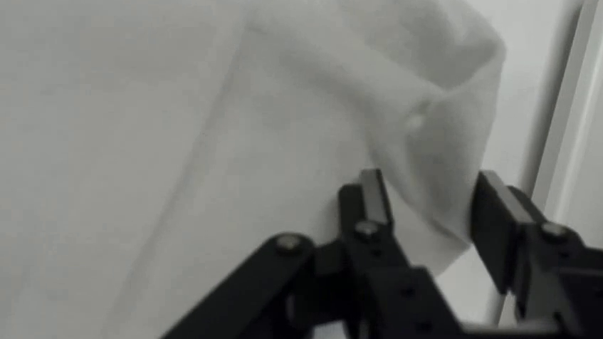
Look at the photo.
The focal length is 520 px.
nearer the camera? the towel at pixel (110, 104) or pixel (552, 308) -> Looks like pixel (552, 308).
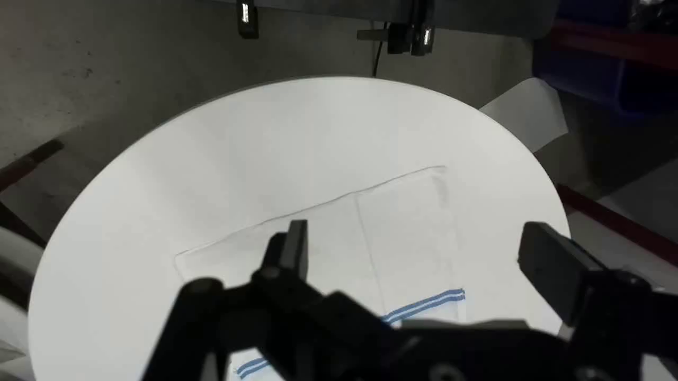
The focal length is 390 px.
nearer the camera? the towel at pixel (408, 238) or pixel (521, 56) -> Looks like the towel at pixel (408, 238).
